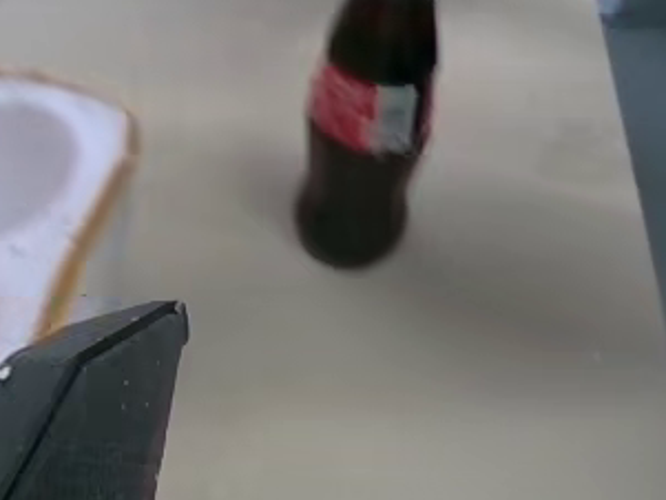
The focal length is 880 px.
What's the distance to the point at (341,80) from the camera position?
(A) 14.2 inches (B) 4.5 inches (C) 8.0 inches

(A) 14.2 inches

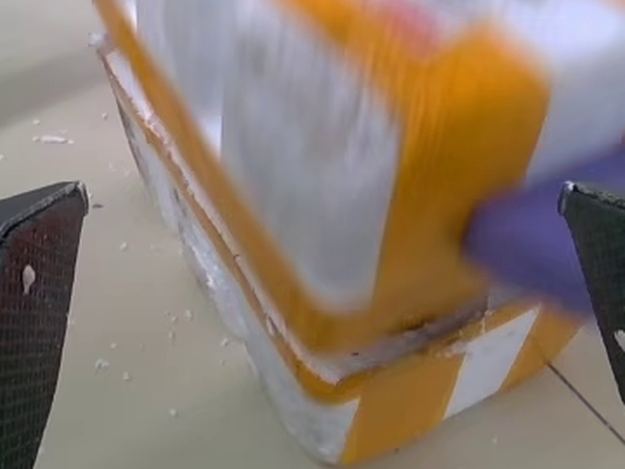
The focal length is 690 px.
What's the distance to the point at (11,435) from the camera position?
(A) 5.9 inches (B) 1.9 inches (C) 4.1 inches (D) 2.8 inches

(D) 2.8 inches

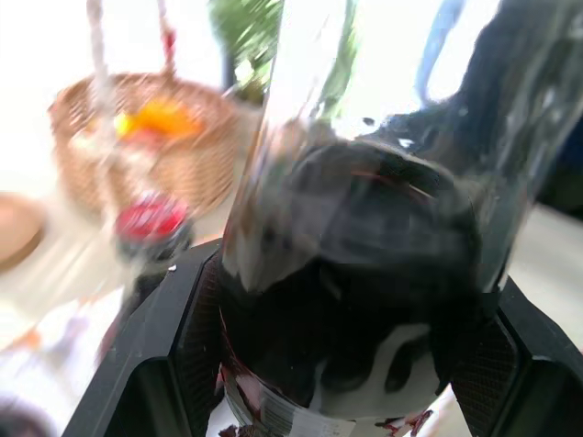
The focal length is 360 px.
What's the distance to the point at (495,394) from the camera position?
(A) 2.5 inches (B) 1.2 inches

(A) 2.5 inches

